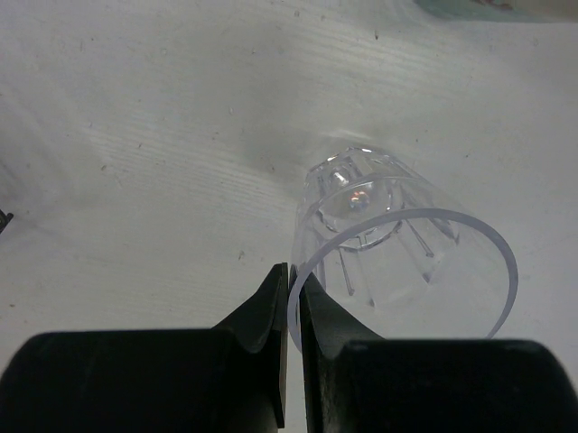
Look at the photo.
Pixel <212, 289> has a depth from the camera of 26 centimeters.
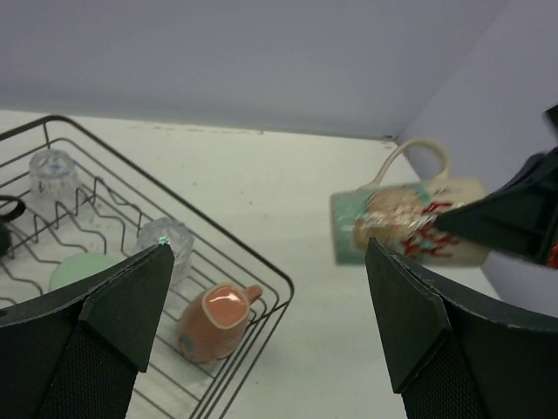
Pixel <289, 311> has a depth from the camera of 54 centimeters.
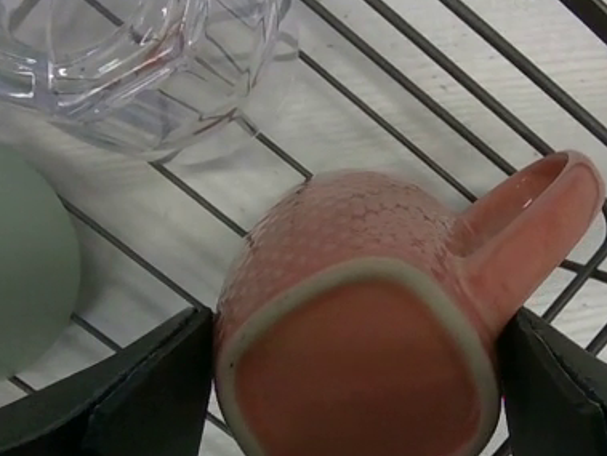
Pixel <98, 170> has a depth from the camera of 24 centimeters.
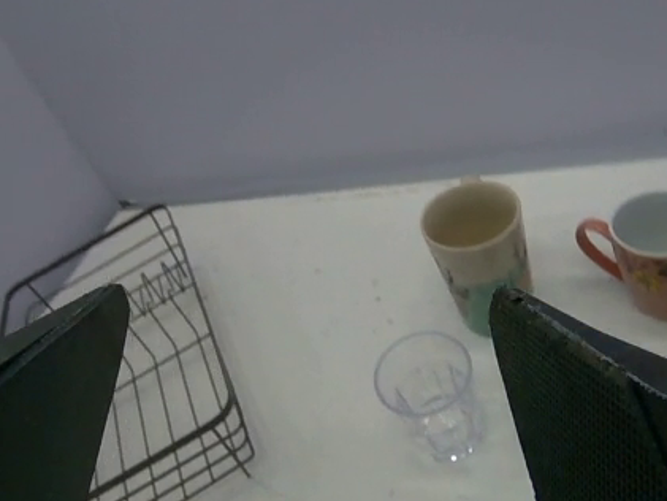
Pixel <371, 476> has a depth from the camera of 57 centimeters.
